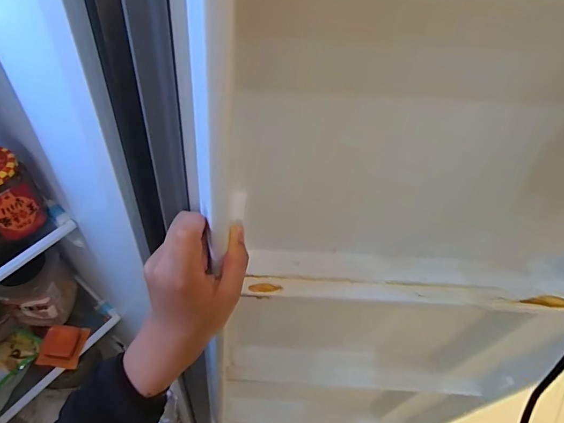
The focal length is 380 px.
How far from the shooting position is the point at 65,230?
0.49 meters

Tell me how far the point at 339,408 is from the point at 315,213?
25.20 inches

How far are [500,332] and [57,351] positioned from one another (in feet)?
2.35

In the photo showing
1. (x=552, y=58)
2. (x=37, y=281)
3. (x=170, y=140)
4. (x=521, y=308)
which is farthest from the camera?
(x=37, y=281)

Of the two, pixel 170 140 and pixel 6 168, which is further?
pixel 6 168

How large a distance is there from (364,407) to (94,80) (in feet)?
2.71

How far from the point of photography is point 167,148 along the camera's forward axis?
0.25 metres

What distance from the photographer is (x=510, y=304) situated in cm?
40.2

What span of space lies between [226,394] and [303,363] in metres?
0.30

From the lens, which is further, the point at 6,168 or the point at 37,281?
the point at 37,281

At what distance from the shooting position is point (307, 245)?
0.38 metres

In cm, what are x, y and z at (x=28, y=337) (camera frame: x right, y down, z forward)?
(-47.6, 23.6, 65.1)

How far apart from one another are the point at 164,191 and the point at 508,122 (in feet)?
0.84

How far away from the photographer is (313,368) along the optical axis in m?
0.61

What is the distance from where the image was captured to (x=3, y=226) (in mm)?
423

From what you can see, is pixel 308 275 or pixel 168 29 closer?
pixel 168 29

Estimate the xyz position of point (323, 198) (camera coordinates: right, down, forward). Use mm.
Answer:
(36, -11, 360)

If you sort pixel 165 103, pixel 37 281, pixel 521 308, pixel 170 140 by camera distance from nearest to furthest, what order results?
pixel 165 103
pixel 170 140
pixel 521 308
pixel 37 281

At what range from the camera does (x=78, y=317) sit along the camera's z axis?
2.673ft

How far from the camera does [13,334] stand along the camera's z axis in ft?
2.09

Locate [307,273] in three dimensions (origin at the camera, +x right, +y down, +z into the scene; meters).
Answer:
(0.023, 0.063, 0.394)

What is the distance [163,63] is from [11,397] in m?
0.69

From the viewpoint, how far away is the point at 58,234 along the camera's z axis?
0.48m
